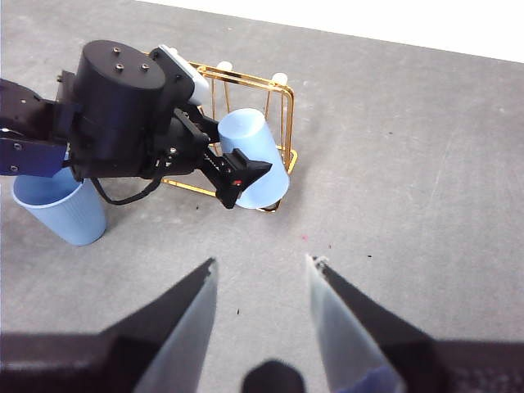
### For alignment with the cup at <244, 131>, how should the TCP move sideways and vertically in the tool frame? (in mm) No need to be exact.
23 to the left; 0 up

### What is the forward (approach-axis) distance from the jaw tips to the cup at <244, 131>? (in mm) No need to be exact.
244

